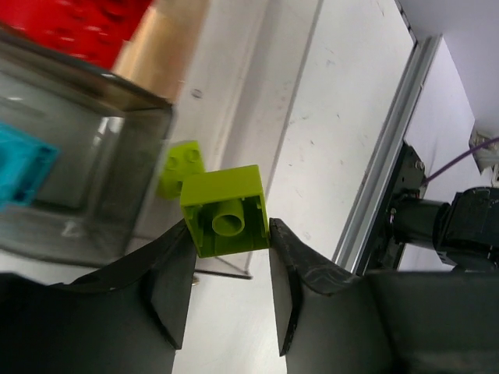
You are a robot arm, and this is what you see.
Which word wrongly describes where the green lego at (222, 202) is relative to the lego brick at (26, 159), right or left?
left
Suppose the robot spins its wrist half a turn around the camera's viewing axis. Would the green lego at (222, 202) then appear left or right of the lego brick at (26, 159)?
left
